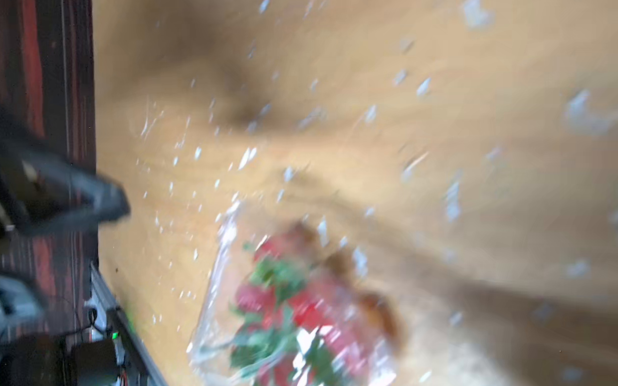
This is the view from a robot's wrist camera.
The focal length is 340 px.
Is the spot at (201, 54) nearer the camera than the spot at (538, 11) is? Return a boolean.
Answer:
False
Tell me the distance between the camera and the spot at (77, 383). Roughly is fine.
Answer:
The depth is 38 cm.
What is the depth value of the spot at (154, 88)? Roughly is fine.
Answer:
Close to 34 cm.
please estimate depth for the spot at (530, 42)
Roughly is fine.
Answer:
Somewhere near 10 cm.
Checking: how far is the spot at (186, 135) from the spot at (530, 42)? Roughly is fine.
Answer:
24 cm or so.
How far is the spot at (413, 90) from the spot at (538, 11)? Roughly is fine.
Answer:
That's roughly 4 cm.
